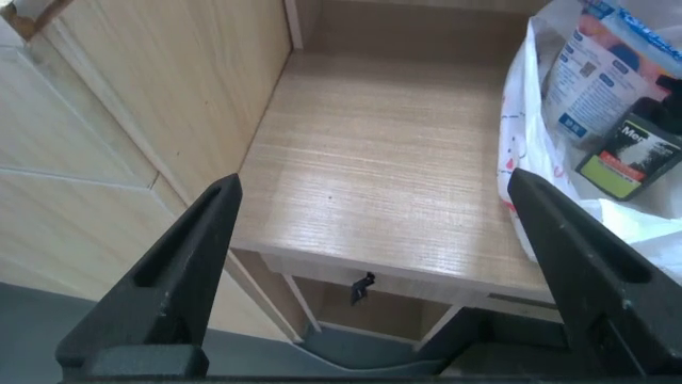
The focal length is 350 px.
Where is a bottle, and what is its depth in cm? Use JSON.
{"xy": [637, 154], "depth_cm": 31.7}
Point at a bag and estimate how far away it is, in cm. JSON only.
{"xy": [643, 220], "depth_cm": 21.8}
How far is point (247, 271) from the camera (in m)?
0.475
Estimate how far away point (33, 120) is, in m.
0.213
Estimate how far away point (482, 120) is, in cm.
42.3
